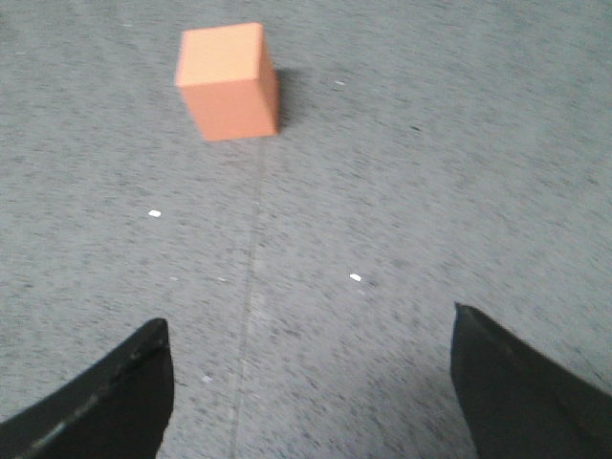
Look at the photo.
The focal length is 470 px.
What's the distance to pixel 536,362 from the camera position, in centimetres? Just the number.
8.5
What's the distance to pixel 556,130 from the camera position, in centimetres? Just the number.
35.0
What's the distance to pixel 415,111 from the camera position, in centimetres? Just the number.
37.7
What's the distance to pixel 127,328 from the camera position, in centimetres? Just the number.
31.6
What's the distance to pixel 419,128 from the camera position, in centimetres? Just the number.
36.7
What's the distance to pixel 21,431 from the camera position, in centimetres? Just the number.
6.9
